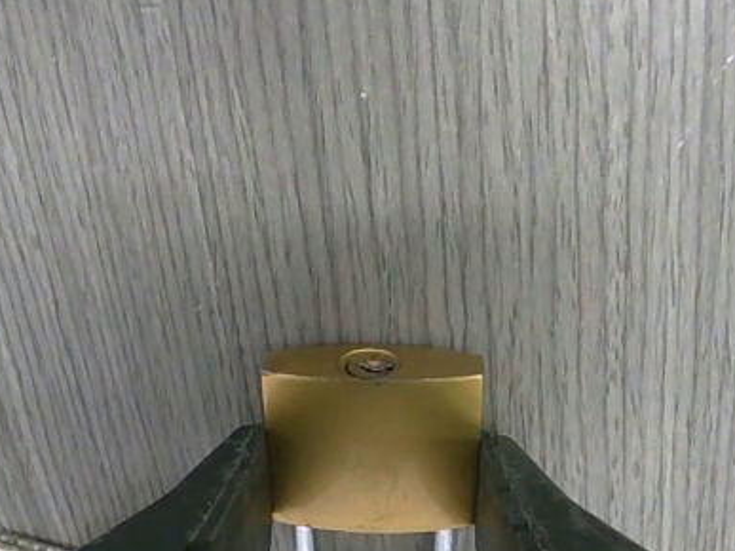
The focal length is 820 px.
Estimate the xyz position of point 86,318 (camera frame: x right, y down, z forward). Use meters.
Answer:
(-0.049, 0.008, 0.144)

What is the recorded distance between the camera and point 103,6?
12.8 cm

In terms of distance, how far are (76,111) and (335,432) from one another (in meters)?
0.066

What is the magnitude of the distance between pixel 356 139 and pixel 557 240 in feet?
0.121

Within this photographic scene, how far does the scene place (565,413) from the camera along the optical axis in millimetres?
146

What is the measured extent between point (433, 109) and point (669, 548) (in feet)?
0.313

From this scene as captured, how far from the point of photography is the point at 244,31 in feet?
0.420

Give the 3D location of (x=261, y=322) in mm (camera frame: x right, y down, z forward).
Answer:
(-18, 8, 143)

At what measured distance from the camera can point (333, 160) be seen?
134 mm

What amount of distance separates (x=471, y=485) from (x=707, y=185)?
6.2 cm

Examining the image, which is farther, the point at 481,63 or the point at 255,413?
the point at 255,413

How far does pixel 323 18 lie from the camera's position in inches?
4.99

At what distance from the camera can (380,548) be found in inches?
6.18

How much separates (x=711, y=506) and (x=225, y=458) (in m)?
0.092

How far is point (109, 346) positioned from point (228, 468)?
40 millimetres

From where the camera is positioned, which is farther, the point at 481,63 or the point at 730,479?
the point at 730,479

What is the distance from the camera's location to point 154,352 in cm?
14.6

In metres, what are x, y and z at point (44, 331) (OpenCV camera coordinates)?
(-0.057, 0.010, 0.146)

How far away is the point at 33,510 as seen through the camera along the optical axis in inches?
6.21

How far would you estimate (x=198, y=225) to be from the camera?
0.138 metres
